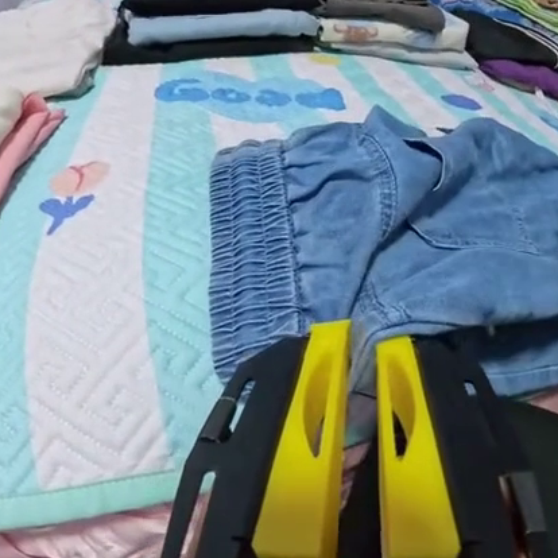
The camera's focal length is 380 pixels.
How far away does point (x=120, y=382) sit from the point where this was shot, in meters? It's about 0.231m away.
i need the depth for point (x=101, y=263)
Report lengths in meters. Approximately 0.282m.
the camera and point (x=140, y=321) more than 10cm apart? yes
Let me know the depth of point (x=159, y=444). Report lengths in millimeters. Point (x=159, y=444) sits about 217mm away.
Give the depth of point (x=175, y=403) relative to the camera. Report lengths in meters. It's 0.230m away.
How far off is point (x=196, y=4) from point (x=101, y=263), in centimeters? ~58.9cm
